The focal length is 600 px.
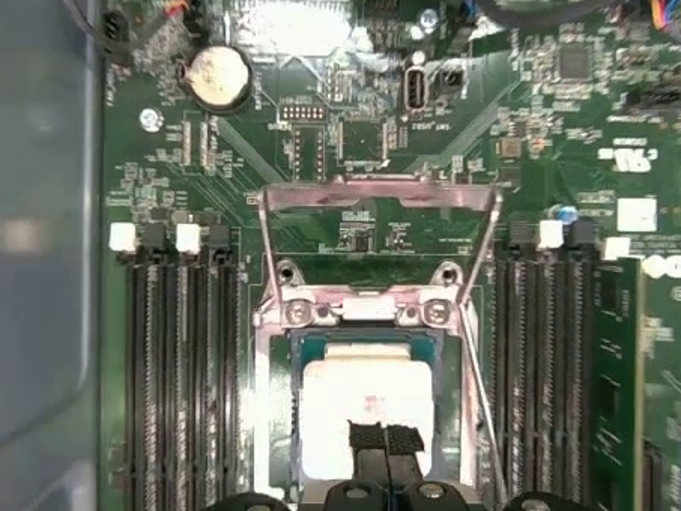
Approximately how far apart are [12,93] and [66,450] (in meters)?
0.108

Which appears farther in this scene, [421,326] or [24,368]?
[421,326]

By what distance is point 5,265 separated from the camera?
15.0 centimetres

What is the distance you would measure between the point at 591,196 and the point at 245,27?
0.439ft

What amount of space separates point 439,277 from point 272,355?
0.206 ft

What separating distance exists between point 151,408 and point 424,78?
14.3cm

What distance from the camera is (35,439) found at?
0.168 meters

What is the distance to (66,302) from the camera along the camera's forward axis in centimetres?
18.6

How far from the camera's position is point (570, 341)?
20.5 centimetres

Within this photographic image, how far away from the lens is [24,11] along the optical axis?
0.154 metres

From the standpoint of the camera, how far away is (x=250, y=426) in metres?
0.207

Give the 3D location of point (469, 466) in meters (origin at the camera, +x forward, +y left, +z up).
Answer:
(0.208, -0.045, -0.073)

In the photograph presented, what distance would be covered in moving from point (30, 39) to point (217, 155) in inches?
2.61

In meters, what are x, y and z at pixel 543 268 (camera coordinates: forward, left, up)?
(0.203, -0.069, -0.004)

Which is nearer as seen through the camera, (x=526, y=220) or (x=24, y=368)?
(x=24, y=368)

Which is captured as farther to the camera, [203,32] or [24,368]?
[203,32]

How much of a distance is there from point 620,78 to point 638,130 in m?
0.019

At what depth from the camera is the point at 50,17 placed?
0.549 ft

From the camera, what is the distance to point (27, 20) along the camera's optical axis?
155 mm

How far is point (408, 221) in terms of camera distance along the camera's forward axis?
0.206 m

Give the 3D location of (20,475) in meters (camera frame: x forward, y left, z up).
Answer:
(0.161, 0.085, -0.058)
